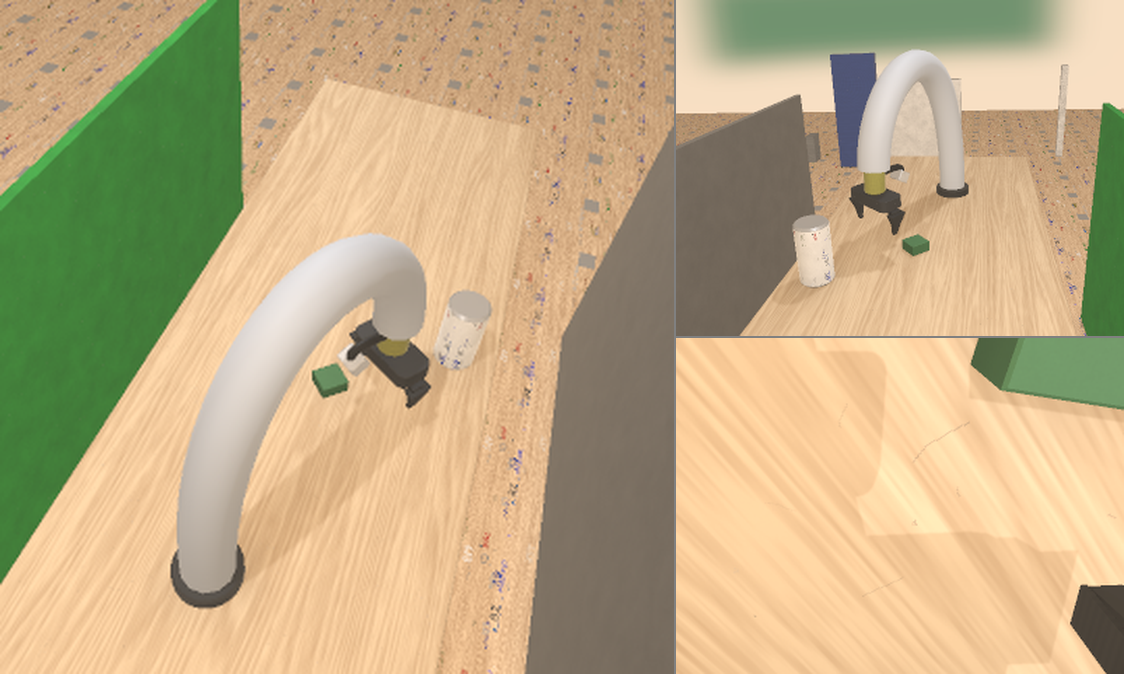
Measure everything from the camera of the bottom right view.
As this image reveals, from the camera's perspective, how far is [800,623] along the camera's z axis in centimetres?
16.4

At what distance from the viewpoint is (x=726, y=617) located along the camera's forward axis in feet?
0.52

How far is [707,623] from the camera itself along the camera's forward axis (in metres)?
0.16

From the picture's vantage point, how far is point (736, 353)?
0.13 meters

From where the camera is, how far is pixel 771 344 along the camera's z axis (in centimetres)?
12.9

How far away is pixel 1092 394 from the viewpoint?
4.88 inches

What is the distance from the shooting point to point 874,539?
0.16 m

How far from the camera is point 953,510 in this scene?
0.16 meters
